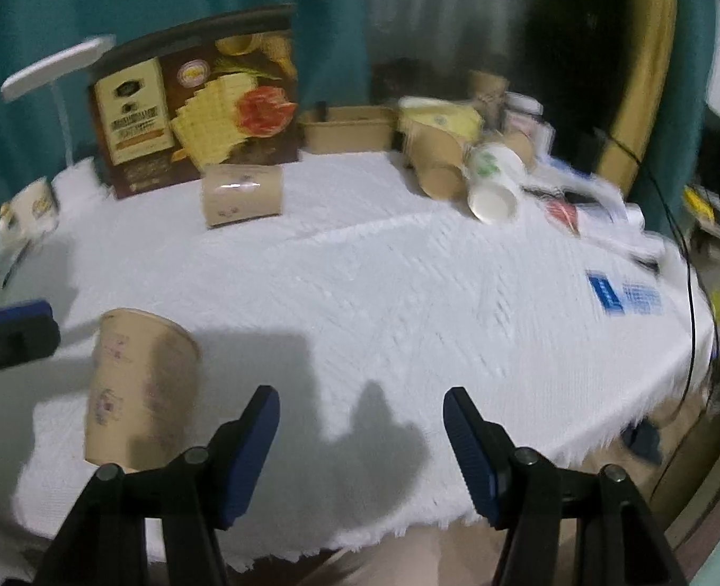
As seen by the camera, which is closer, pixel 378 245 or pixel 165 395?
pixel 165 395

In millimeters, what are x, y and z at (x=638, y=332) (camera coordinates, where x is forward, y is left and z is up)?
(224, -265, -34)

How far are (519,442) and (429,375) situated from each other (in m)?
0.07

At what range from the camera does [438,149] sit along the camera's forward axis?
0.36 m

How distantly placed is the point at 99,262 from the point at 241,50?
333mm

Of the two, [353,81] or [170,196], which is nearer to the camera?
[170,196]

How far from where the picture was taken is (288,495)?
150mm

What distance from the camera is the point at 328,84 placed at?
0.48m

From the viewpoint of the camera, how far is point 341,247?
0.30 meters

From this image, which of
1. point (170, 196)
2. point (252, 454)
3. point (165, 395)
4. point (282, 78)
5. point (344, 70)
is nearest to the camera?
point (252, 454)

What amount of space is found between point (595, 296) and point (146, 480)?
34.9 cm

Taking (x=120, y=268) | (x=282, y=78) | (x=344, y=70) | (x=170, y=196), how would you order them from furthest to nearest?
1. (x=344, y=70)
2. (x=170, y=196)
3. (x=282, y=78)
4. (x=120, y=268)

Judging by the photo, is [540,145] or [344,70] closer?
[540,145]

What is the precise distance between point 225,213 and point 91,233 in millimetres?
255

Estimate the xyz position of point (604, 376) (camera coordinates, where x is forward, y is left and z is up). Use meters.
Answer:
(0.197, -0.193, -0.064)

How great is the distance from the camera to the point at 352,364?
21.3 cm

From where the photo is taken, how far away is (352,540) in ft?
0.46

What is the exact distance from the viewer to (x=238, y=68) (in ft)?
1.15

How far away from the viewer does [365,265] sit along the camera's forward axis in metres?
0.29

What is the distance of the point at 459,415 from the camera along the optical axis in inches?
3.89

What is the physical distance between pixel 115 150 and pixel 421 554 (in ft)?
2.27

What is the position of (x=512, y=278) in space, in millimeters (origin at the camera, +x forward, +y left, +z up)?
(274, -139, 14)

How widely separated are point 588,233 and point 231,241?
41.0cm
